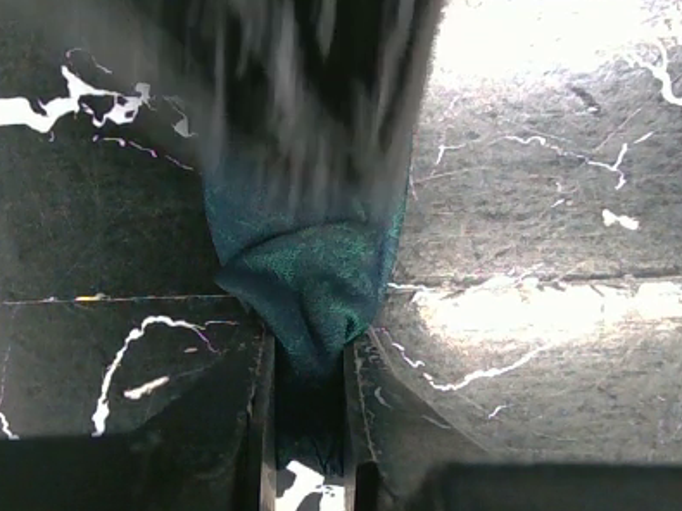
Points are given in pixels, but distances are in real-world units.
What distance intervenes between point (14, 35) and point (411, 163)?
0.09 m

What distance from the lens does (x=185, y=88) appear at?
140mm

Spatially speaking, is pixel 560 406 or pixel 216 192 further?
pixel 560 406

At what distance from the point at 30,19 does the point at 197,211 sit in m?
0.05

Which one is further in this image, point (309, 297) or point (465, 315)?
point (465, 315)

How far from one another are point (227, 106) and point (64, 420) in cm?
8.4

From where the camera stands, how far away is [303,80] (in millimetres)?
133

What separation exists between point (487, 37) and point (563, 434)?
9.4 centimetres

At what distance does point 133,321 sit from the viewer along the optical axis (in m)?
0.15

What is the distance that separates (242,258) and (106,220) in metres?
0.03

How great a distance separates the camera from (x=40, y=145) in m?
0.14

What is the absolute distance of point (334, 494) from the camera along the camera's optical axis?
0.17 m

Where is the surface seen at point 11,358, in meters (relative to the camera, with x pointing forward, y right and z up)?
(0.154, -0.076, -0.024)

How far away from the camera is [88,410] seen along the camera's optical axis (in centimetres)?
15.8

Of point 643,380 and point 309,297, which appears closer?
point 309,297

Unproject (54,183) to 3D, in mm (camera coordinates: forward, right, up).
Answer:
(144, -62, 16)

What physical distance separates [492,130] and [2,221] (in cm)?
10.9

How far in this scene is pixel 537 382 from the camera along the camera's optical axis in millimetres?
160

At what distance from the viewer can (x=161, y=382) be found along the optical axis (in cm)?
15.6

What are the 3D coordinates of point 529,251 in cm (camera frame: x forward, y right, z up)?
(15.2, 4.2, 0.1)

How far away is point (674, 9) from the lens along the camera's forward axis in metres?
0.14
